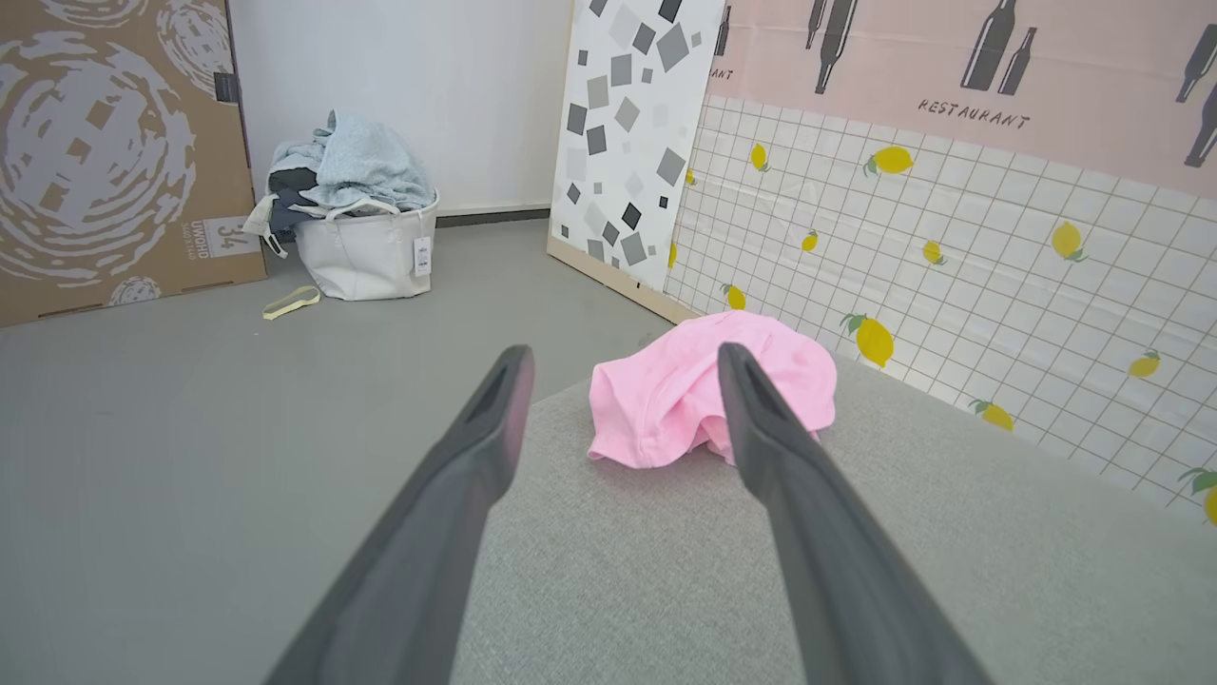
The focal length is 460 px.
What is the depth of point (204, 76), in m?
1.081
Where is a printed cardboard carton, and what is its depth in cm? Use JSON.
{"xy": [105, 152], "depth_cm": 102.8}
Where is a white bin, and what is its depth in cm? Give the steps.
Position in the image: (366, 252)
Endpoints: (298, 250), (432, 250)
Size in pixels = 432 - 298 = 134 px
Physical size ≈ 35.9 cm
Distance = focal length · physical size / size in pixels = 460 · 35.9 / 134 = 123.2 cm
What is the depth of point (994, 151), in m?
0.778
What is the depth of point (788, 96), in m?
1.004
